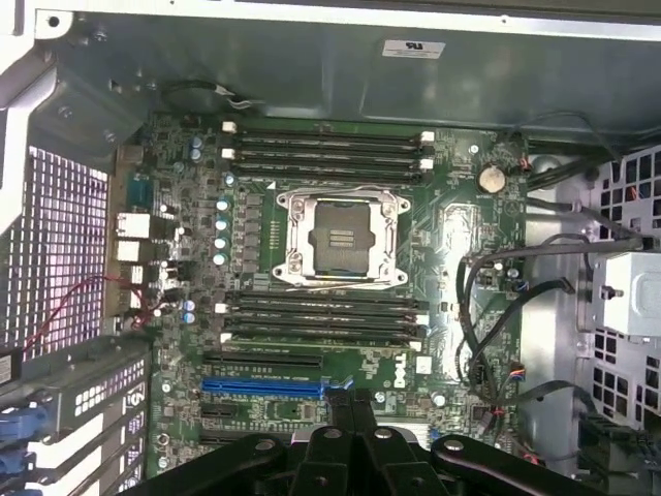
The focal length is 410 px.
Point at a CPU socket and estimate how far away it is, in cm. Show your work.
Position in the image: (341, 229)
Opposite edges: (287, 237), (395, 240)
Size in the image = √((395 - 287)² + (240 - 237)²) = 108 px
Real size ≈ 8.3 cm
Depth = focal length · real size / size in the image = 410 · 8.3 / 108 = 31.5 cm
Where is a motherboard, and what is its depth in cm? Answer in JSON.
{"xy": [300, 250], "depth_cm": 31.1}
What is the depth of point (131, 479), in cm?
29.3
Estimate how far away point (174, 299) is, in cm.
30.7
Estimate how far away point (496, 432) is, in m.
0.311
